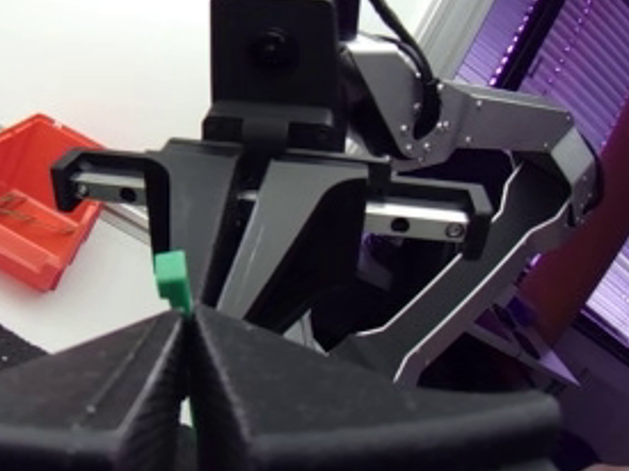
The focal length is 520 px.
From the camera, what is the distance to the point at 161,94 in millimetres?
731

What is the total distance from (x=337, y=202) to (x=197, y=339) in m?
0.082

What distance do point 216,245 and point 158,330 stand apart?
2.22 inches

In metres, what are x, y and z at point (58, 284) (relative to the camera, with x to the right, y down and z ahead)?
(-0.290, 0.062, 0.541)

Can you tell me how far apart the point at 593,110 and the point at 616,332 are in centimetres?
150.3

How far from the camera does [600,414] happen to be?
10.376 feet

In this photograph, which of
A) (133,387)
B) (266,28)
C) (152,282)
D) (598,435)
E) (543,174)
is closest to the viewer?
(133,387)

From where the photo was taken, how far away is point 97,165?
0.191 meters

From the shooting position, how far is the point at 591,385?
306.0cm

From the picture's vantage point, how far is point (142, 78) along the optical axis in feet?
2.358

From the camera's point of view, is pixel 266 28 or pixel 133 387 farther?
pixel 266 28

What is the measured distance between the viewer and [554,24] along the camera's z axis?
2403 mm

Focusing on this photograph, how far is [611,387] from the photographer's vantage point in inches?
122.21

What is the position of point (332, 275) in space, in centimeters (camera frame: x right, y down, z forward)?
(0.6, 1.3, 17.2)

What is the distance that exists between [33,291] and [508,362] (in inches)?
73.64

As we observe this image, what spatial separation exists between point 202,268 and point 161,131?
675mm

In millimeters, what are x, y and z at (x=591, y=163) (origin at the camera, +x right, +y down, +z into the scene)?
(239, -53, 395)

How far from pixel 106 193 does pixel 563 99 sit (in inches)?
113.27

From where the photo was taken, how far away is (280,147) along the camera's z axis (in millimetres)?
175

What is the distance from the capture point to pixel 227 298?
0.124 metres

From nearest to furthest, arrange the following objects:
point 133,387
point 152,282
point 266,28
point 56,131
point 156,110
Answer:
1. point 133,387
2. point 266,28
3. point 56,131
4. point 152,282
5. point 156,110

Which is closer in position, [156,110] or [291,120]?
[291,120]

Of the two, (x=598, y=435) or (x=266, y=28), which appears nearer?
(x=266, y=28)
